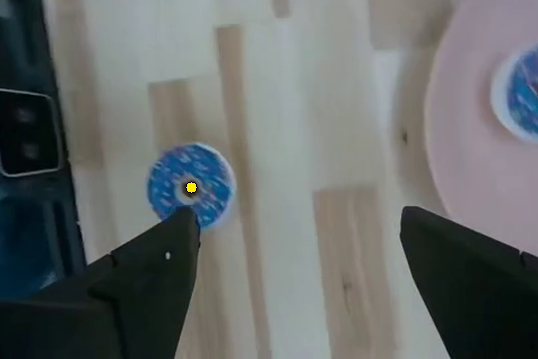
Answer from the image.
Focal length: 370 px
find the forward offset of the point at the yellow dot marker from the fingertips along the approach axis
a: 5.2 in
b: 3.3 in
b
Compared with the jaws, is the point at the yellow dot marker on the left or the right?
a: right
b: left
b
